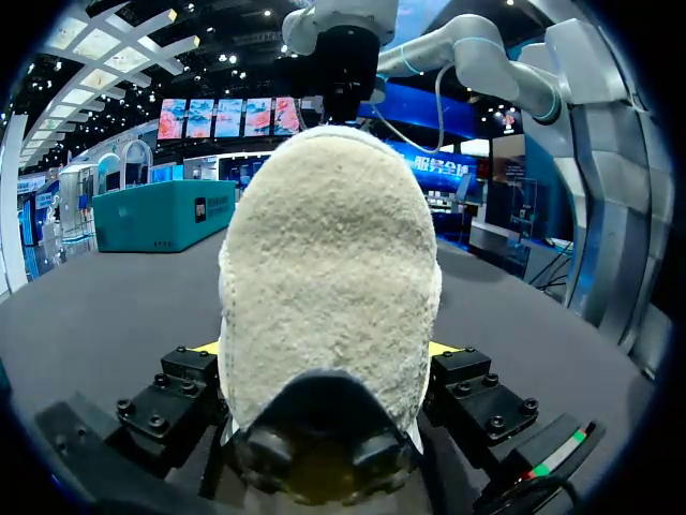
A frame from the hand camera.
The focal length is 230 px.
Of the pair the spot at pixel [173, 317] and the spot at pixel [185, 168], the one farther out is the spot at pixel [185, 168].
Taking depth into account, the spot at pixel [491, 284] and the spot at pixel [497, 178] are 452.9 cm apart.
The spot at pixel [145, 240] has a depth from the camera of 34.1 cm.
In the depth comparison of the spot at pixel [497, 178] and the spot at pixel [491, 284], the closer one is the spot at pixel [491, 284].
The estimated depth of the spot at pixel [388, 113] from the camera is 200.7 cm.
